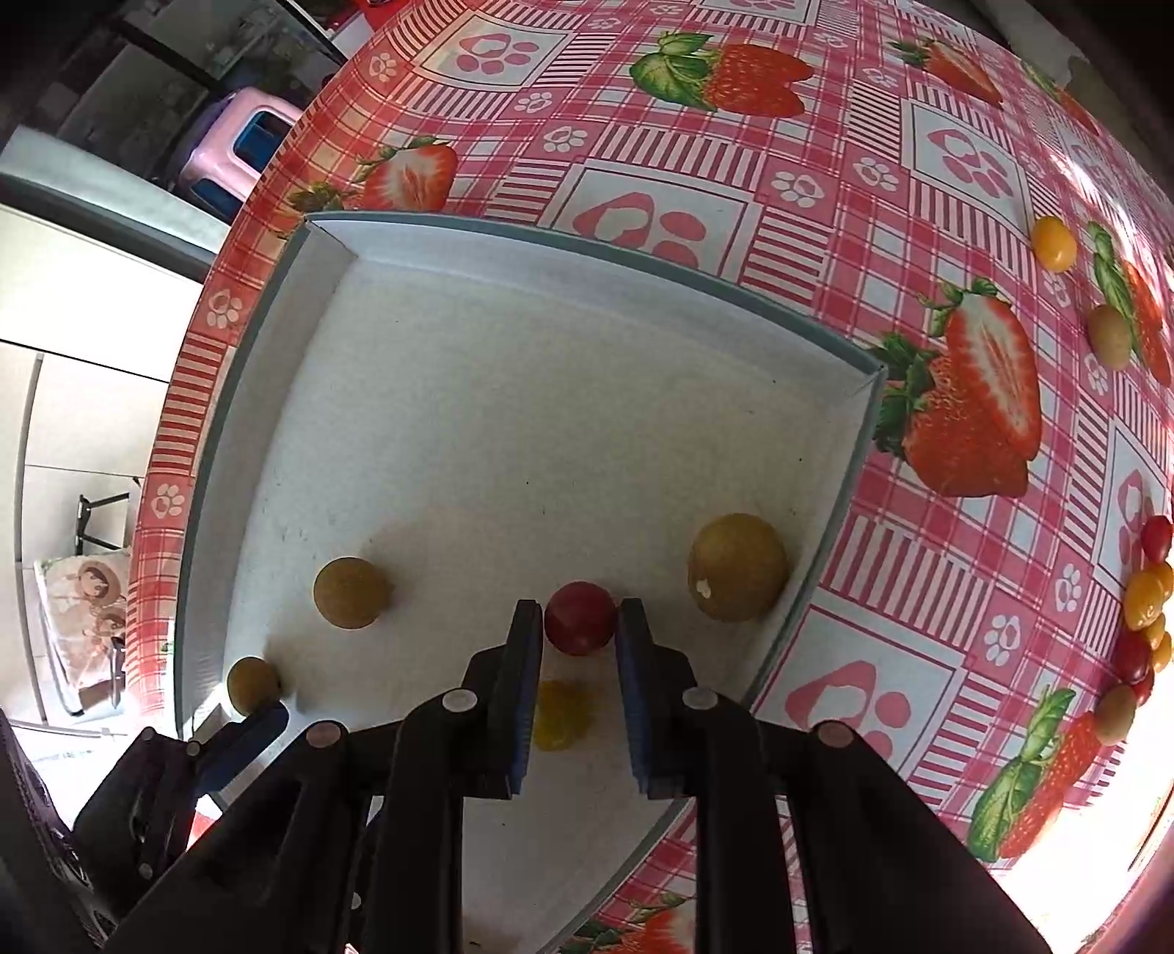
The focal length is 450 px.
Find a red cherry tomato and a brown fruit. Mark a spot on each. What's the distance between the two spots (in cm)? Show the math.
Red cherry tomato: pixel (580, 614), depth ~ 11.8 cm
Brown fruit: pixel (739, 571), depth ~ 9.9 cm
Difference across the image ~ 3.9 cm
Depth difference = 11.8 - 9.9 = 1.9 cm
Total distance = sqrt(difference across the image**2 + depth difference**2) = sqrt(3.9**2 + 1.9**2) = 4.3 cm
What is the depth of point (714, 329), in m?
0.11
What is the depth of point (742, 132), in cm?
12.5
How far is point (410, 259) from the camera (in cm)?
14.8
